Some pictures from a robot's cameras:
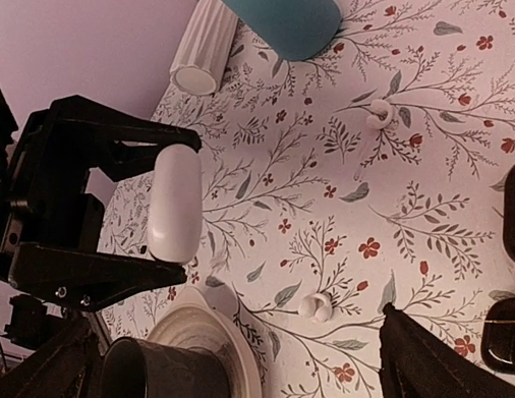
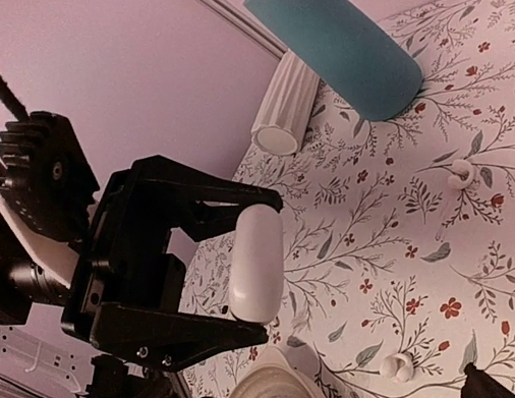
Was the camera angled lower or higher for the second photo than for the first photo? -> Higher
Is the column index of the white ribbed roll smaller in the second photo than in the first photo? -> No
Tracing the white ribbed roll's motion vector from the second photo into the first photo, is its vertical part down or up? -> Up
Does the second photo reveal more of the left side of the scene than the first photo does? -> Yes
